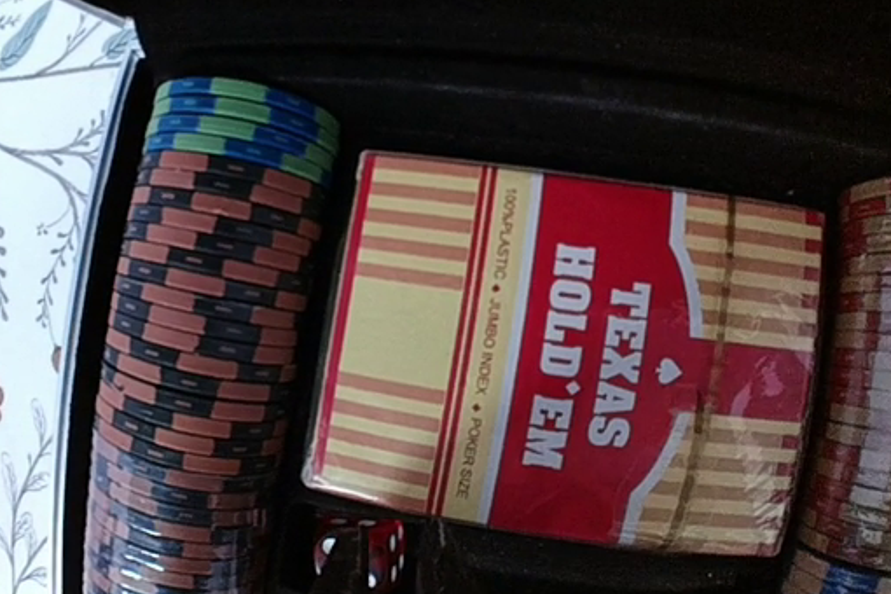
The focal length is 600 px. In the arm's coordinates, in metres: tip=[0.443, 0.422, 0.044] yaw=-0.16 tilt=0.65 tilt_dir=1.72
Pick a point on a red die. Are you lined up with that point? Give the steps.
Red die: pixel (386, 551)
Spot straight below the gripper: (410, 528)
Offset right in the image ≈ -0.005 m
Offset up in the image ≈ -0.006 m
Image right, in the arm's axes = (cos(yaw), sin(yaw)) = (cos(-0.16), sin(-0.16)) = (0.987, -0.159)
Image up, in the arm's axes = (-sin(yaw), cos(yaw)) = (0.159, 0.987)
Move = offset right * image right + offset up * image up = -0.005 * (0.987, -0.159) + (-0.006) * (0.159, 0.987) = (-0.006, -0.005) m
Goal = tip + move = (0.443, 0.422) + (-0.006, -0.005) = (0.437, 0.417) m
Distance to move = sqrt((-0.006)^2 + (-0.005)^2) = 0.008 m
Lined up (within 0.02 m)? 0.008 < 0.02, so yes
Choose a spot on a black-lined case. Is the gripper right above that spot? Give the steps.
Black-lined case: pixel (523, 25)
Spot straight below the gripper: (410, 528)
Offset right in the image ≈ 0.027 m
Offset up in the image ≈ 0.086 m
Image right, in the arm's axes = (cos(yaw), sin(yaw)) = (cos(-0.16), sin(-0.16)) = (0.987, -0.159)
Image up, in the arm's axes = (-sin(yaw), cos(yaw)) = (0.159, 0.987)
Move = offset right * image right + offset up * image up = 0.027 * (0.987, -0.159) + 0.086 * (0.159, 0.987) = (0.040, 0.081) m
Goal = tip + move = (0.443, 0.422) + (0.040, 0.081) = (0.483, 0.503) m
Distance to move = sqrt(0.040^2 + 0.081^2) = 0.090 m
Lined up (within 0.02 m)? 0.090 >= 0.02, so no
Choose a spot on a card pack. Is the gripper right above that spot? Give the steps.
Card pack: pixel (558, 355)
Spot straight below the gripper: (410, 528)
Offset right in the image ≈ 0.028 m
Offset up in the image ≈ 0.033 m
Image right, in the arm's axes = (cos(yaw), sin(yaw)) = (cos(-0.16), sin(-0.16)) = (0.987, -0.159)
Image up, in the arm's axes = (-sin(yaw), cos(yaw)) = (0.159, 0.987)
Move = offset right * image right + offset up * image up = 0.028 * (0.987, -0.159) + 0.033 * (0.159, 0.987) = (0.033, 0.028) m
Goal = tip + move = (0.443, 0.422) + (0.033, 0.028) = (0.476, 0.450) m
Distance to move = sqrt(0.033^2 + 0.028^2) = 0.043 m
Lined up (within 0.02 m)? 0.043 >= 0.02, so no
